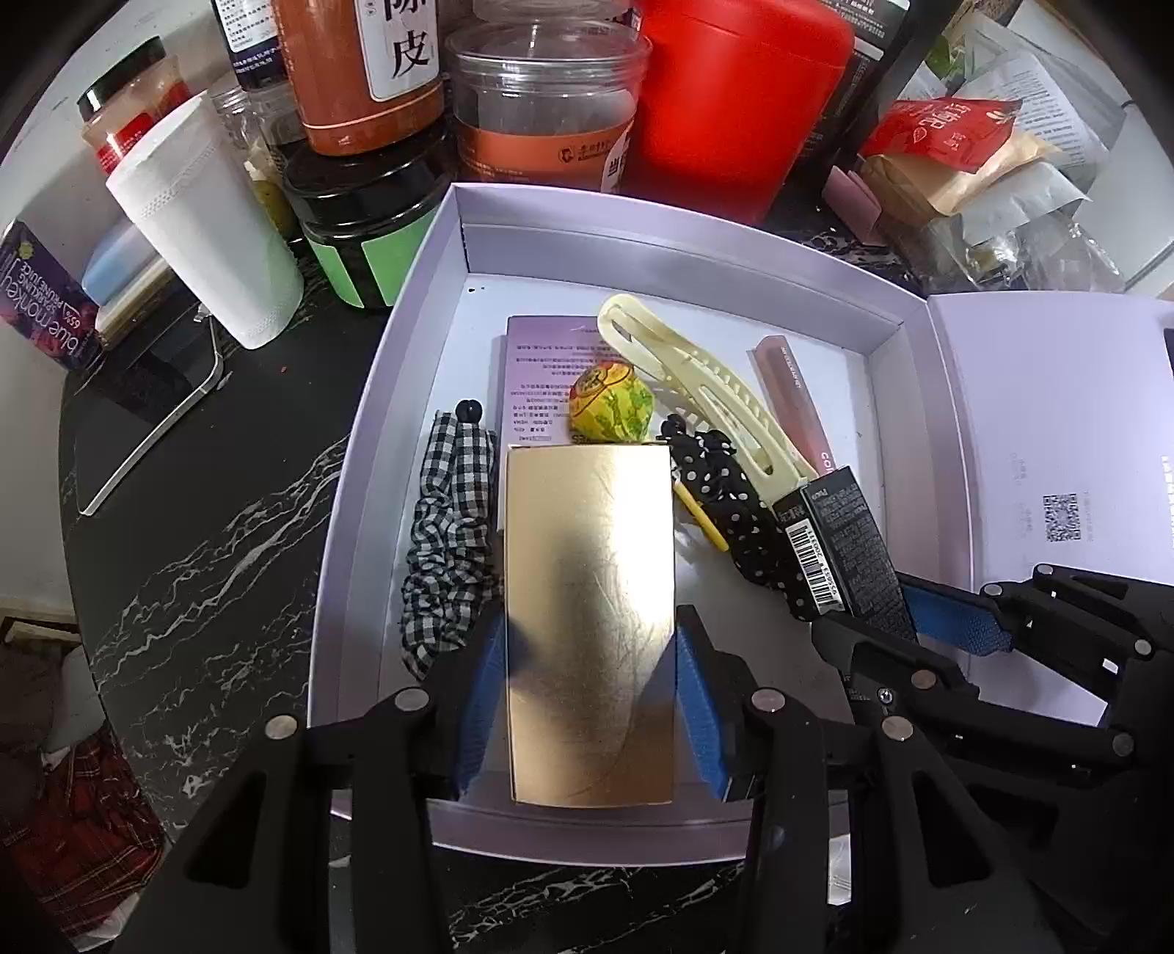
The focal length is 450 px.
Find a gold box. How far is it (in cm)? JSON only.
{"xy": [591, 624], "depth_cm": 10.9}
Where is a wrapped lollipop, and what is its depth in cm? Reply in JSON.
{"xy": [611, 404], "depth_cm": 14.0}
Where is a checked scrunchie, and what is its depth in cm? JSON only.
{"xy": [444, 544], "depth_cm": 13.9}
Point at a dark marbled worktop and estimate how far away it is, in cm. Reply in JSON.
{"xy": [198, 529], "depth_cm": 15.3}
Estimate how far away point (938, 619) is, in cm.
10.8
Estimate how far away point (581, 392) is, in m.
0.143
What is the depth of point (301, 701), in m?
0.143
